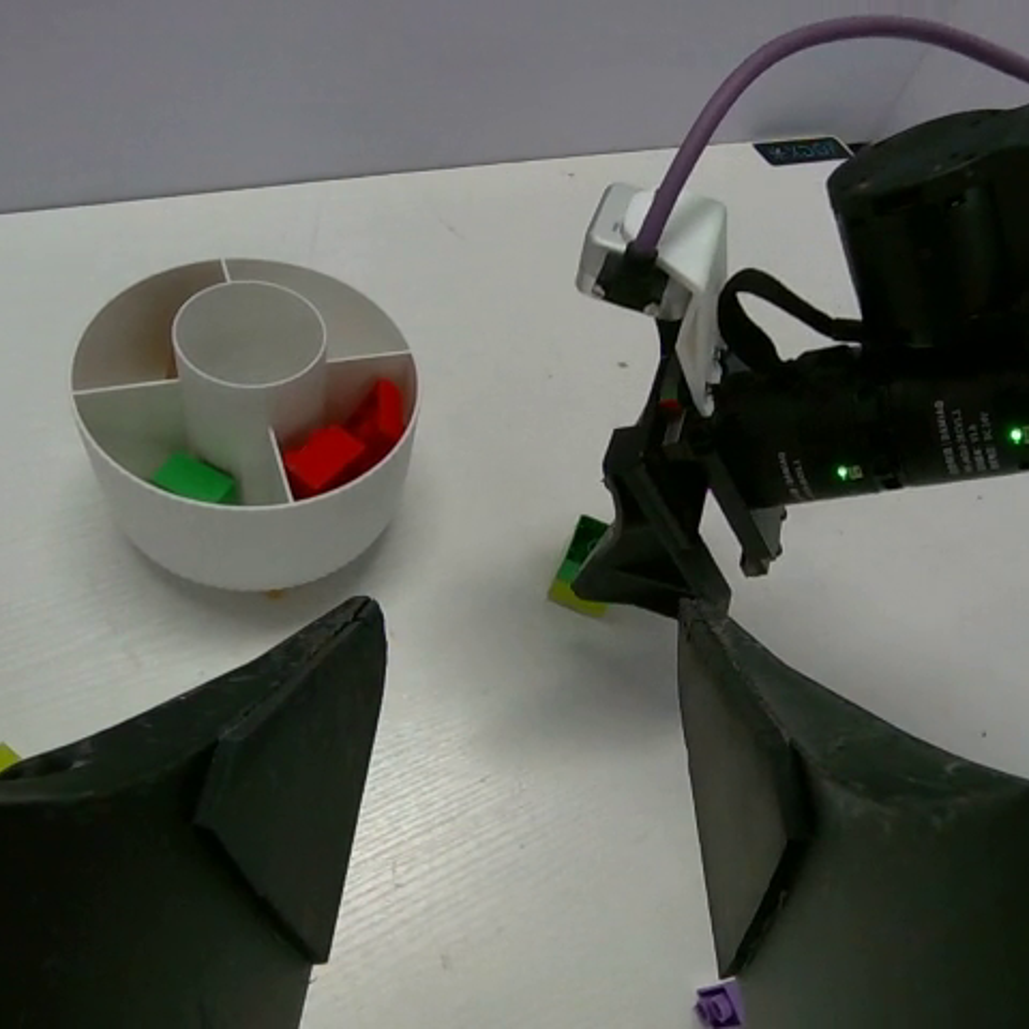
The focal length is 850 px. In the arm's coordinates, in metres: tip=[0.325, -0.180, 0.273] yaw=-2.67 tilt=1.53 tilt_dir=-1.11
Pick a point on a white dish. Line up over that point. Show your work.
White dish: pixel (254, 554)
Where the gripper would land: (386, 922)
Offset right in the image ≈ -0.079 m
Offset up in the image ≈ 0.128 m
Image right, in the arm's axes = (cos(yaw), sin(yaw)) = (cos(-2.67), sin(-2.67)) = (-0.891, -0.454)
Image up, in the arm's axes = (-sin(yaw), cos(yaw)) = (0.454, -0.891)
Move = offset right * image right + offset up * image up = -0.079 * (-0.891, -0.454) + 0.128 * (0.454, -0.891) = (0.129, -0.078) m
Target = tip + move = (0.325, -0.180) + (0.129, -0.078) = (0.454, -0.258) m
Length of the move = sqrt(0.129^2 + (-0.078)^2) = 0.151 m
Already lined up (within 0.02 m)? 0.151 >= 0.02, so no
